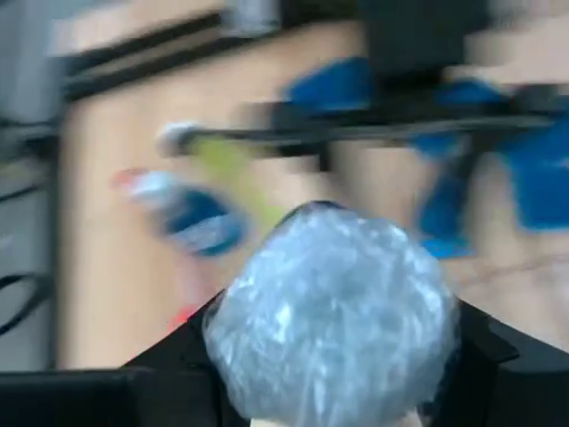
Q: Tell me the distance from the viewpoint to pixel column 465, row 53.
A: 19.8 centimeters
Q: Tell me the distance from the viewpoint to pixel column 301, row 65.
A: 52.6 centimeters
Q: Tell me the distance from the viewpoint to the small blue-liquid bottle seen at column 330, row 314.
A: 6.7 centimeters
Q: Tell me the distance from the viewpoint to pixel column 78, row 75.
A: 59.6 centimeters
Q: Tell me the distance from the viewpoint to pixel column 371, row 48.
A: 21.6 centimeters
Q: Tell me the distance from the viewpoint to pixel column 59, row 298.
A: 48.7 centimeters
